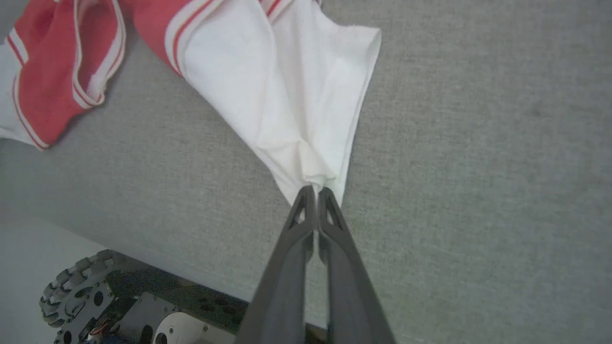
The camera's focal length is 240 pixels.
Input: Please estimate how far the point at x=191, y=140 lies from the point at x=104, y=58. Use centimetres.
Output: Around 10.8 cm.
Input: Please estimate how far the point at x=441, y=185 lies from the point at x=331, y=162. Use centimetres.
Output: Around 5.2 cm.
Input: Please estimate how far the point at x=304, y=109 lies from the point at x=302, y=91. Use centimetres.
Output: Around 1.0 cm.
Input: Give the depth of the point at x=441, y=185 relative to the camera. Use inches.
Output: Around 4.3 in.
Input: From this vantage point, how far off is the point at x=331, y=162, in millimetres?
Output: Around 114 mm.
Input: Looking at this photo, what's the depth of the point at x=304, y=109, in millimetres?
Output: Around 120 mm.
